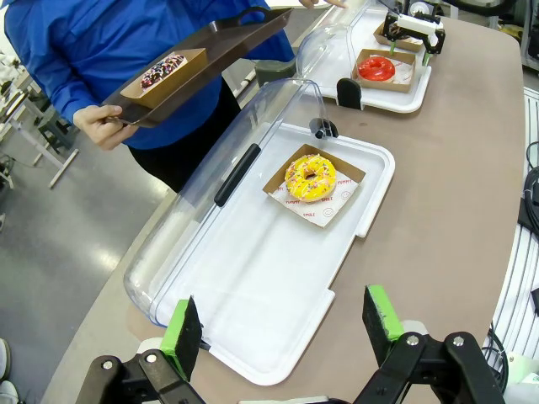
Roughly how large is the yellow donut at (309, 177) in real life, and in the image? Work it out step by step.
Actual size ≈ 9.2 cm
Edges: (285, 178), (335, 178)
Size in the image = 335 - 285 = 50 px
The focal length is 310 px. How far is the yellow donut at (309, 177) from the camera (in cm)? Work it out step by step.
Distance from the camera = focal length · actual size / size in the image = 310 · 9.2 / 50 = 57.0 cm
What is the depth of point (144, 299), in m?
0.346
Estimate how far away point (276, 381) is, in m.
0.396
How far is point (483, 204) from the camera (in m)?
0.445
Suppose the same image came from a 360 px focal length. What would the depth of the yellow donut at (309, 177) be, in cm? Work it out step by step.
Distance from the camera = focal length · actual size / size in the image = 360 · 9.2 / 50 = 66.2 cm
